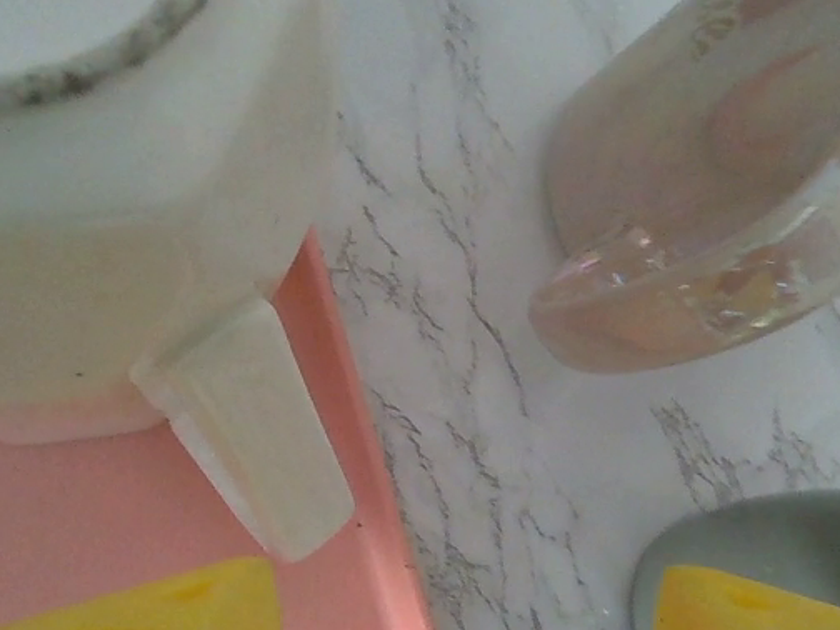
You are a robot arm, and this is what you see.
Which way should the end effector shift to line up with the pink tray at [30, 527], left or right?
left
